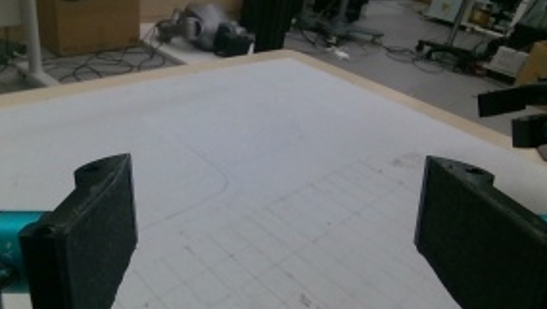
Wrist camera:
How much distance separates the camera from the spot at pixel (290, 56)?
a) 5.4 feet
b) 1.2 feet
c) 0.5 feet
d) 2.5 feet
d
The spot at pixel (404, 43) — depth?
a) 18.5 feet
b) 12.6 feet
b
Compute the depth of the spot at pixel (12, 288) in camera coordinates.
a) 0.4 feet
b) 0.8 feet
c) 0.2 feet
c
Which one is closer to the lens, the spot at pixel (14, 131) or the spot at pixel (526, 12), in this image?
a) the spot at pixel (526, 12)
b) the spot at pixel (14, 131)
b
How far apart, point to point, are the spot at pixel (14, 131) and the spot at pixel (526, 12)?
a) 6.1 feet
b) 12.7 feet
b
is the spot at pixel (87, 70) closer than 20 feet to the camera
a) No
b) Yes
b
